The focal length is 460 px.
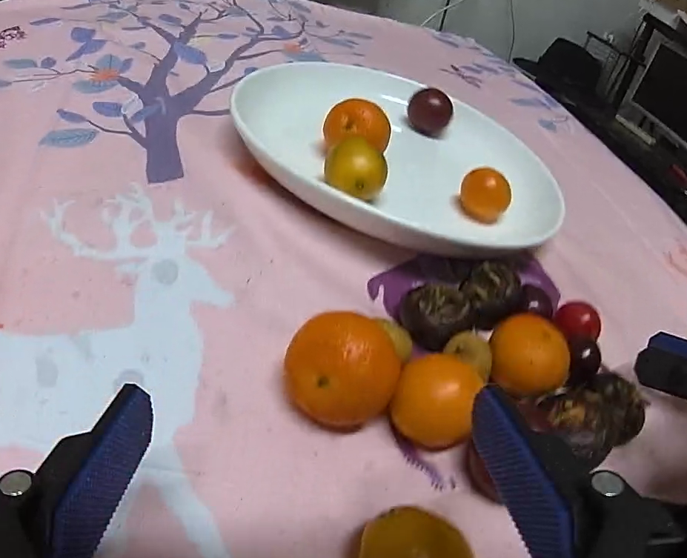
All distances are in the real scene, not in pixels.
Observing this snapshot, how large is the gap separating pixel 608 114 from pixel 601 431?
4.129 feet

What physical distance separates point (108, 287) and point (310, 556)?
5.71 inches

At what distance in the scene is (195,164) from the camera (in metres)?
0.273

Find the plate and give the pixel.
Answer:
(466, 228)

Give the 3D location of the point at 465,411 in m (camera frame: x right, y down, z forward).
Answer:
(0.047, 0.050, 0.165)

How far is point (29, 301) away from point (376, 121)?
24.6cm

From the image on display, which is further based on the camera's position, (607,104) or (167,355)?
(607,104)

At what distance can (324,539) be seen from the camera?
14.1 cm

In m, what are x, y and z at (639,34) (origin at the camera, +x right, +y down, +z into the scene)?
(1.106, -0.880, 1.235)

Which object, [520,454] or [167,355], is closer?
[520,454]

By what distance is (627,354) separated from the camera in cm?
25.8

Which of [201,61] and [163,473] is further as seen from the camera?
[201,61]

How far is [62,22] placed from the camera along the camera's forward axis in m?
0.406

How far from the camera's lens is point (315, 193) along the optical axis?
23.1 centimetres

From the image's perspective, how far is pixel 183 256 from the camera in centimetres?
21.9

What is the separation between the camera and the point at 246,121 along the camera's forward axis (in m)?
0.287

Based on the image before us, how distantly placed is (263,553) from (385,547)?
4.2cm

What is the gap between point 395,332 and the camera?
194 mm
